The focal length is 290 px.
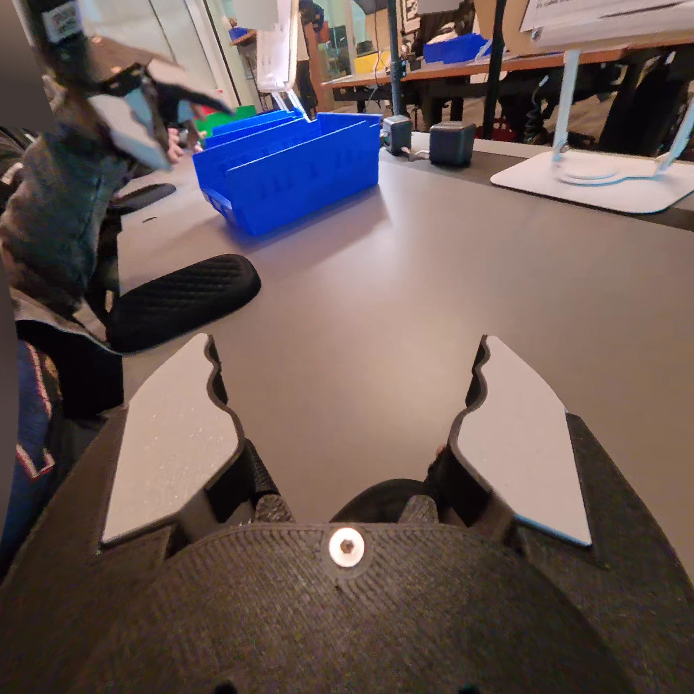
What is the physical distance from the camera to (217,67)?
4553mm

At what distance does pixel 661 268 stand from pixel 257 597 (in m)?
0.399

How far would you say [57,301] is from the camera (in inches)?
14.96

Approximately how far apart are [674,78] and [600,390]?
167.3 cm

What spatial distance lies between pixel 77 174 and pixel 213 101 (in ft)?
0.616

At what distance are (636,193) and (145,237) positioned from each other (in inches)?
31.08

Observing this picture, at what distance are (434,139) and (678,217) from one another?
0.391 metres

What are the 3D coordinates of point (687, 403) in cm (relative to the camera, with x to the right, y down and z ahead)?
(21.7, 3.6, 18.6)

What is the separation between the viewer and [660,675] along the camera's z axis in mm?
41

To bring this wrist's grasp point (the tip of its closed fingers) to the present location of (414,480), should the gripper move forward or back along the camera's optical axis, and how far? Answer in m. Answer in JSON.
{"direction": "forward", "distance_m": 0.026}

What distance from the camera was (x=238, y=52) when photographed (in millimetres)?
4185

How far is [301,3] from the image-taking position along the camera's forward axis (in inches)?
123.59

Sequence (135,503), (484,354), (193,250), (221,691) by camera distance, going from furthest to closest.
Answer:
(193,250), (484,354), (135,503), (221,691)

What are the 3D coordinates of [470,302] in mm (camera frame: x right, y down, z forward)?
(121, -43, 285)

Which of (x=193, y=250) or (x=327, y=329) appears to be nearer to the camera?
(x=327, y=329)

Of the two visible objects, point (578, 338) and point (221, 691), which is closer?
point (221, 691)

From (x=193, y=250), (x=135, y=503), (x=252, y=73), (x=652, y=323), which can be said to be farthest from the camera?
(x=252, y=73)

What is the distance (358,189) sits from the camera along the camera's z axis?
0.537m

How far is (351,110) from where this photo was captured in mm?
3724

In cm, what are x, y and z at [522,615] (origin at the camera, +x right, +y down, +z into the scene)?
(2.6, 3.9, 4.3)

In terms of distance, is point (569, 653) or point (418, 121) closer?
point (569, 653)

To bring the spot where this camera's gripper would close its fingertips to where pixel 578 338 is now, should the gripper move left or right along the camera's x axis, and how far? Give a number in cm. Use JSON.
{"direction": "right", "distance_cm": 18.6}

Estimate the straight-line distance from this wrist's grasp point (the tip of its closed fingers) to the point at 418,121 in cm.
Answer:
403.0

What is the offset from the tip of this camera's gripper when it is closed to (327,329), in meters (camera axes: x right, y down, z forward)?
(-0.020, -0.009, 0.150)

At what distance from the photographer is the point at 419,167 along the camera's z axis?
582 millimetres

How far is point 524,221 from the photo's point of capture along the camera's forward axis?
1.219 feet

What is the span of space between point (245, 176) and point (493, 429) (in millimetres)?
467
